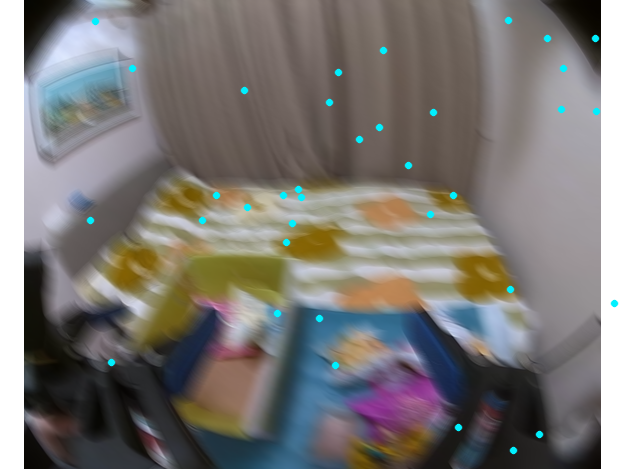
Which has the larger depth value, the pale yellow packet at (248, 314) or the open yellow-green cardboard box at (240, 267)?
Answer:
the open yellow-green cardboard box
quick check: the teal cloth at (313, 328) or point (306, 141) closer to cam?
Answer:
the teal cloth at (313, 328)
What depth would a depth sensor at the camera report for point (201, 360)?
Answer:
approximately 3.2 inches
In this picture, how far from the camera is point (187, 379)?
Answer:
approximately 2.6 inches
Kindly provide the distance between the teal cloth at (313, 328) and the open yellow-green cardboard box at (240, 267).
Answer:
approximately 7.5 inches
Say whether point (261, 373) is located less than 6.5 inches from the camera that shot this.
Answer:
no
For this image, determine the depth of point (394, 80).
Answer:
approximately 33.6 inches
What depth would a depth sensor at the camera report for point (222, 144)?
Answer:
approximately 50.5 inches
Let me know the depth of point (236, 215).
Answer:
approximately 43.1 inches
